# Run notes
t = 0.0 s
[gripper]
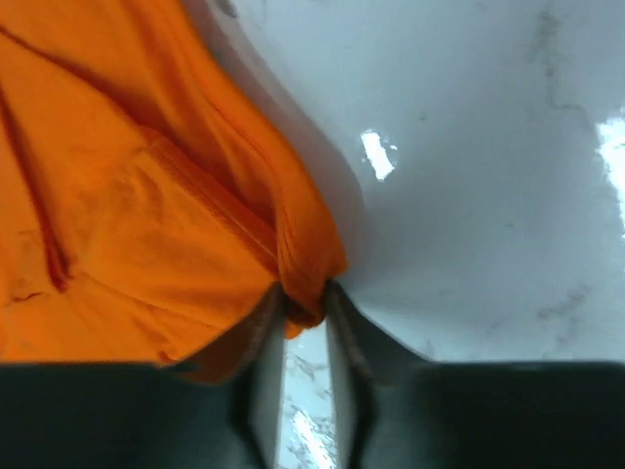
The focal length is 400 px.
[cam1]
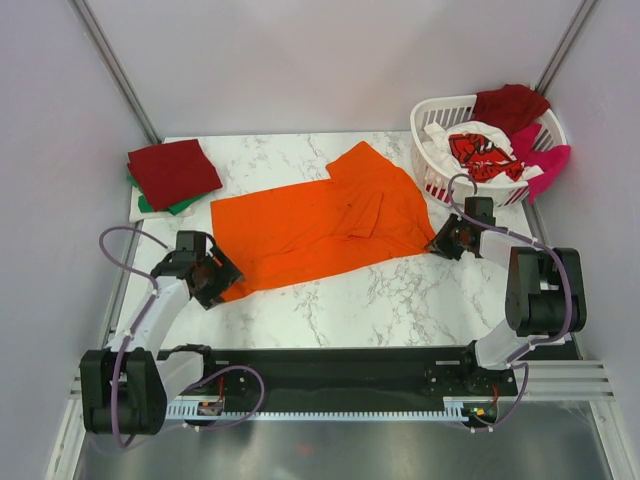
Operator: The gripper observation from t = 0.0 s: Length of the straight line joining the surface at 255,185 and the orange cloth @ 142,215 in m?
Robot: They're about 0.06 metres apart.
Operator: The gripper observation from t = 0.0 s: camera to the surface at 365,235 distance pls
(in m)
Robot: The camera is 0.13 metres from the surface at 365,235.
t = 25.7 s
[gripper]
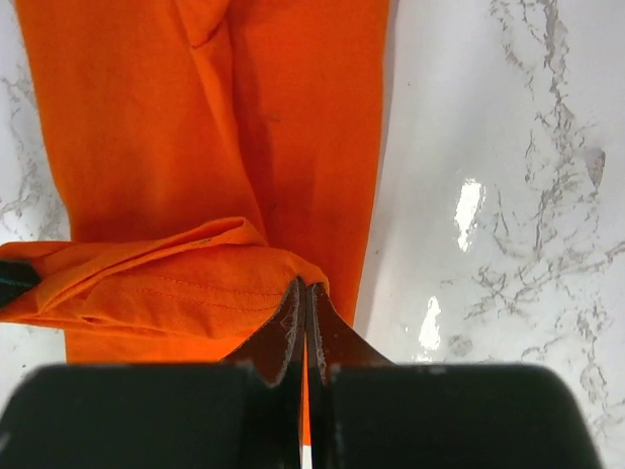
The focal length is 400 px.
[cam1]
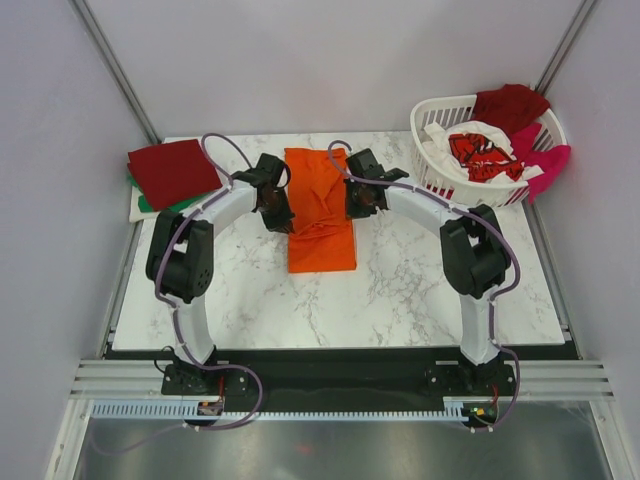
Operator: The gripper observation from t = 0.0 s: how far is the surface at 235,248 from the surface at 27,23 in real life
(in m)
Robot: I get 0.13 metres.
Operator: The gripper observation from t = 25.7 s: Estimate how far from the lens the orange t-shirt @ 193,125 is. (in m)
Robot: Roughly 0.19 metres from the viewpoint.
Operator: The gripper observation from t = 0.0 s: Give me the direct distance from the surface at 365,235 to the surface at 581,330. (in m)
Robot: About 0.07 metres.
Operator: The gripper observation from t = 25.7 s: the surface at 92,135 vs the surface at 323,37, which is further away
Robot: Probably the surface at 92,135.
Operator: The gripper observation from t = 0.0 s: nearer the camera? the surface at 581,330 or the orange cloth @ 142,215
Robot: The surface at 581,330, it seems.
